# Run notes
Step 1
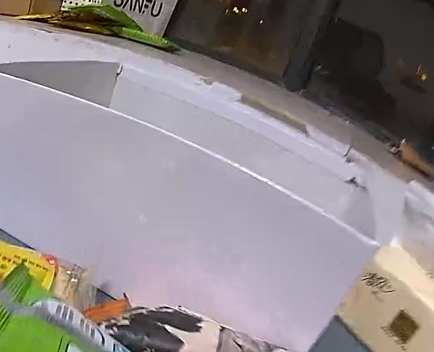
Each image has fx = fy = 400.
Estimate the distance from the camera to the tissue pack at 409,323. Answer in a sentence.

The depth of the tissue pack at 409,323 is 12 inches.

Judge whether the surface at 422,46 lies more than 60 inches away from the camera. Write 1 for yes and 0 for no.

0

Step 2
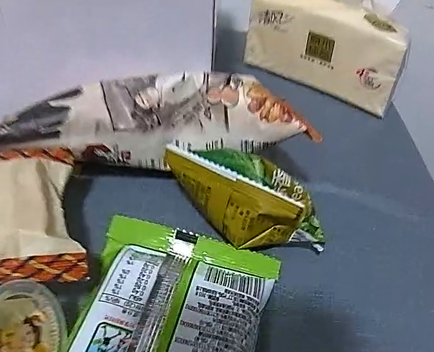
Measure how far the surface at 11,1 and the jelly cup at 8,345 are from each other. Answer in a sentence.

A straight line from the surface at 11,1 to the jelly cup at 8,345 would be 7 inches long.

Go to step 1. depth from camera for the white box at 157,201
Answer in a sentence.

The distance from the camera to the white box at 157,201 comes out to 9 inches.

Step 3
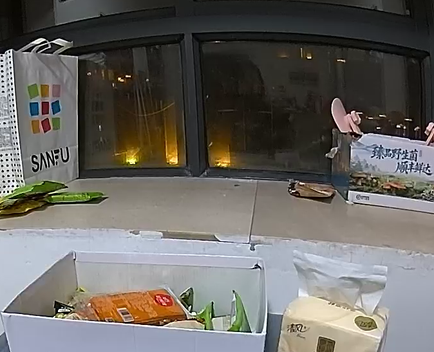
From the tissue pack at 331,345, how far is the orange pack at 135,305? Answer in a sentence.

The actual distance between the tissue pack at 331,345 and the orange pack at 135,305 is close to 10 inches.

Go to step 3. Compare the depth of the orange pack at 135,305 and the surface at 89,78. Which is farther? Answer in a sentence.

Of the pair the orange pack at 135,305 and the surface at 89,78, the one farther out is the surface at 89,78.

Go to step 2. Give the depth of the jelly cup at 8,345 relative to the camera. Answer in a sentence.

The jelly cup at 8,345 appears at a camera distance of 4 inches.

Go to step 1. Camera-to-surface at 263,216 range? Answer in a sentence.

The depth of the surface at 263,216 is 8 inches.

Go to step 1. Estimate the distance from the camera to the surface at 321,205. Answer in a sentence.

In camera coordinates, the surface at 321,205 has a depth of 15 inches.

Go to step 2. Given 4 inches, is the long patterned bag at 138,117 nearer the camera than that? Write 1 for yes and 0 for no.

0

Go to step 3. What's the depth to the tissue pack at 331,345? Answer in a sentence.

Judging by eye, the tissue pack at 331,345 is 18 inches from the camera.

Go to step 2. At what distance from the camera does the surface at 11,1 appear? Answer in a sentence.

Relative to the camera, the surface at 11,1 sits at a depth of 8 inches.

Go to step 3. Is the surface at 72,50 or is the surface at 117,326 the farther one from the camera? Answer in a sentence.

Of the surface at 72,50 and the surface at 117,326, the more remote from the camera is the surface at 72,50.

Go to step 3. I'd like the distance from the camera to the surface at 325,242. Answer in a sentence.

Measured from the camera, the surface at 325,242 is 23 inches away.

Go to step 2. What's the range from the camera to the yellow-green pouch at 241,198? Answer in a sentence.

The distance between the lens and the yellow-green pouch at 241,198 is 7 inches.

